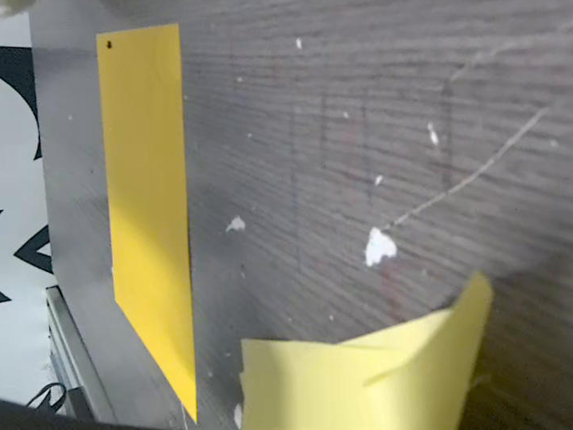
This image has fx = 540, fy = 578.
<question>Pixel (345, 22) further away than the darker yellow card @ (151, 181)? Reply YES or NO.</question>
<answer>NO</answer>
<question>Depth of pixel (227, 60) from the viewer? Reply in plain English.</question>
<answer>Around 16.6cm.</answer>
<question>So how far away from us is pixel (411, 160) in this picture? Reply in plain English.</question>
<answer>Around 9.4cm.</answer>
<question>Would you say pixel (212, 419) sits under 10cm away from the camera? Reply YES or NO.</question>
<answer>NO</answer>
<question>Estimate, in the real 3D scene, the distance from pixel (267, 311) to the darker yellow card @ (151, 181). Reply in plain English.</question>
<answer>They're about 11.8cm apart.</answer>
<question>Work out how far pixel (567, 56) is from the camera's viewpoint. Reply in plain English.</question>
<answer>I'd say 6.2cm.</answer>
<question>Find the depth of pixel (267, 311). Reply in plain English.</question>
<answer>16.1cm or so.</answer>
